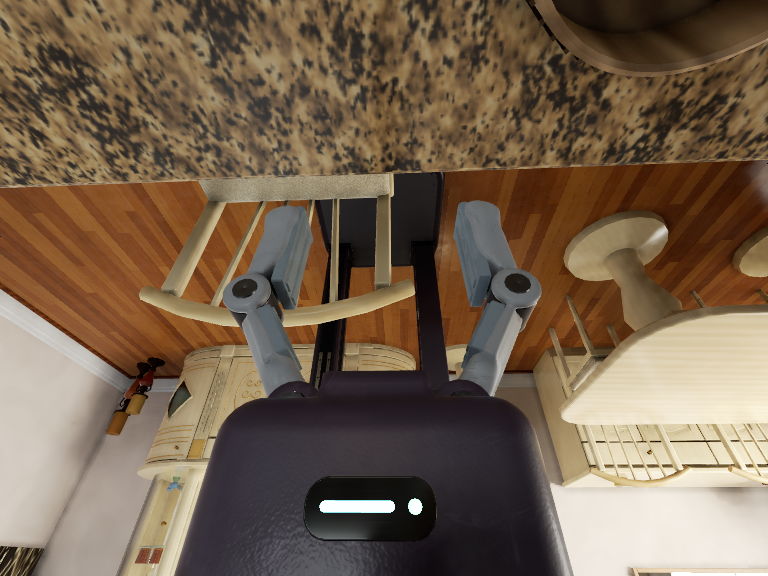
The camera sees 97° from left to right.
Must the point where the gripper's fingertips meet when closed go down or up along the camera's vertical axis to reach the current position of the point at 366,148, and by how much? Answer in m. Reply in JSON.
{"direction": "up", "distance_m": 0.149}

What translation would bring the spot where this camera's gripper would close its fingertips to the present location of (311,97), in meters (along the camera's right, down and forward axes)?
(-0.077, -0.186, 0.250)

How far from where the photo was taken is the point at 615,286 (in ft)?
6.73

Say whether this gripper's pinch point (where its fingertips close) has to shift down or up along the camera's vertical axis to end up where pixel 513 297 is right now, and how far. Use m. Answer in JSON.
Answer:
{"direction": "down", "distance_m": 0.022}

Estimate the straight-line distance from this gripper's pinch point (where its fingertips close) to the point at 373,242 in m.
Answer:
1.31

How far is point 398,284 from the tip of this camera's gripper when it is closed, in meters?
0.54

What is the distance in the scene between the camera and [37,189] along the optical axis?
154.6cm

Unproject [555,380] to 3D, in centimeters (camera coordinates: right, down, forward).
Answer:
(125.0, 67.4, 249.8)

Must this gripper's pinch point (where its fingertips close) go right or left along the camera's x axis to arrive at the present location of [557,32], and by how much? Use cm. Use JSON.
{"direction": "right", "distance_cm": 13.1}

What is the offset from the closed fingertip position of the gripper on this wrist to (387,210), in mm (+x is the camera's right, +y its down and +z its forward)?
(9, -159, 670)

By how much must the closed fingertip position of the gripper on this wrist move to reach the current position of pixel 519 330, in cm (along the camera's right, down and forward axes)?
(3.7, 3.0, -2.7)

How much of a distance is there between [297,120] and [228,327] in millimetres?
2316

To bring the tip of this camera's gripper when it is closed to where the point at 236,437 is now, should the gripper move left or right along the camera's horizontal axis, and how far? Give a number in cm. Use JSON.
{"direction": "left", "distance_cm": 2.4}

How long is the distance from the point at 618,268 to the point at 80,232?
8.827 ft

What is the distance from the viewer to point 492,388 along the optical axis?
7.9 centimetres

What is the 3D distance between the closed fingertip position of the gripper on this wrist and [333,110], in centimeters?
32.0

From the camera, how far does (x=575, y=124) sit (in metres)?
0.39

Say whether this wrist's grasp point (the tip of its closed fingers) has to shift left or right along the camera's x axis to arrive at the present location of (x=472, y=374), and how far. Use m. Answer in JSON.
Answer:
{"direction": "right", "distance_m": 0.021}

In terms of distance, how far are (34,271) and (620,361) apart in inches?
116.39

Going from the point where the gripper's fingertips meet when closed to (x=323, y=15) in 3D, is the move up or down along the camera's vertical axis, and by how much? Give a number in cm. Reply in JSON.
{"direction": "up", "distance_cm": 23.1}
